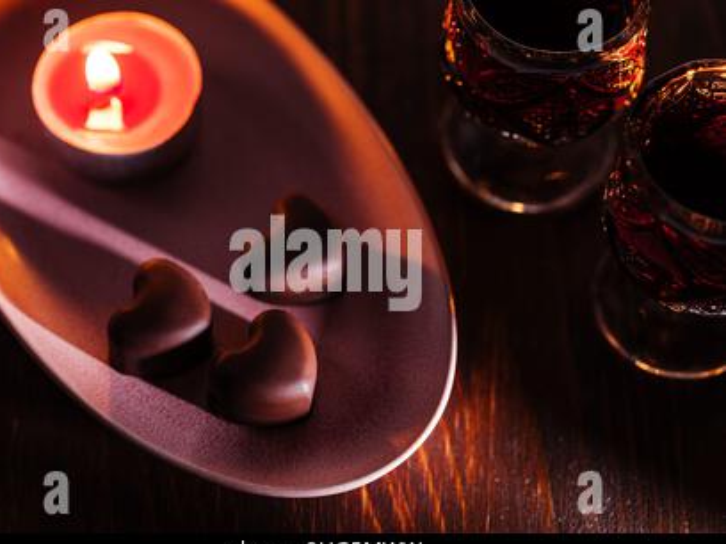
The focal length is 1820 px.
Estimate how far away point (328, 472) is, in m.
0.372
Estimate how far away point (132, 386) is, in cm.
38.0
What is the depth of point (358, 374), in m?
0.387
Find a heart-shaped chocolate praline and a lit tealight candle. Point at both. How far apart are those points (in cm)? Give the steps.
Heart-shaped chocolate praline: pixel (161, 324), depth ≈ 37.7 cm
Lit tealight candle: pixel (120, 95), depth ≈ 40.8 cm
Offset across the image ≈ 5.2 cm
Depth offset = 40.8 - 37.7 = 3.1 cm
Distance = sqrt(offset across the image^2 + depth offset^2) = sqrt(5.2^2 + 3.1^2) = 6.1 cm
